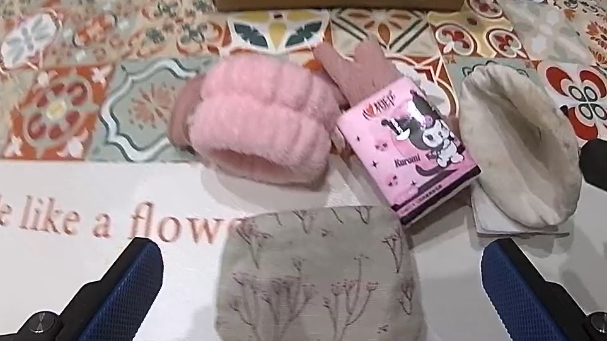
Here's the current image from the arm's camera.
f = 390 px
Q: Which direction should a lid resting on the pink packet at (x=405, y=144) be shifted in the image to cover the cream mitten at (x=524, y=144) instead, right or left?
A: Right.
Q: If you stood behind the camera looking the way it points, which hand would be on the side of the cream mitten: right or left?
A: Right.
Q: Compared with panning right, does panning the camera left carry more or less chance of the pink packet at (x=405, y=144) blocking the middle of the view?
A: Less.
